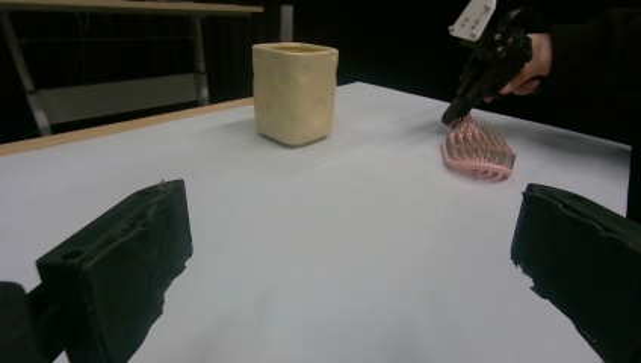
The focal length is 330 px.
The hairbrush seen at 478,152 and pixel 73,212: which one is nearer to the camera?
pixel 73,212
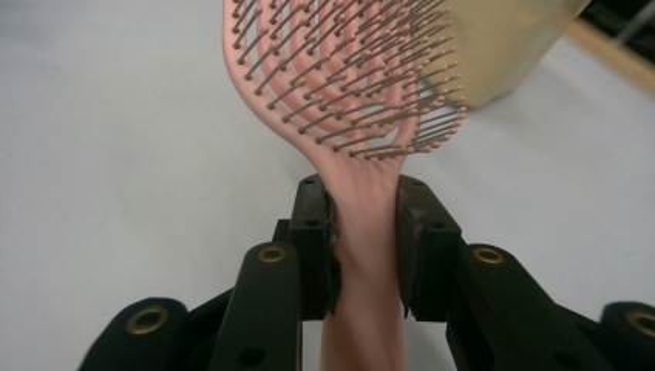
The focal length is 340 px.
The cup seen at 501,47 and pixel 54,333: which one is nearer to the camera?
pixel 54,333
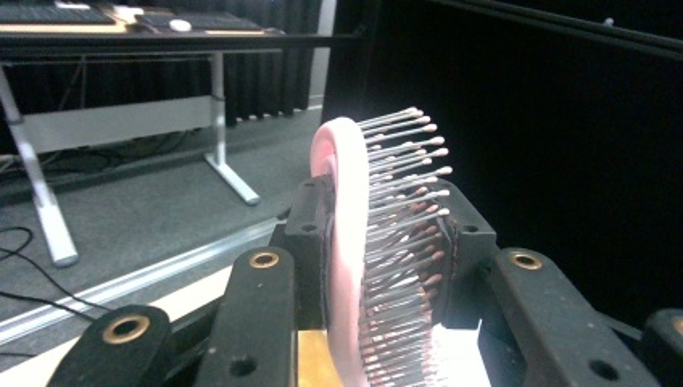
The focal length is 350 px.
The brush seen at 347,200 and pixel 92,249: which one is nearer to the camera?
the brush seen at 347,200
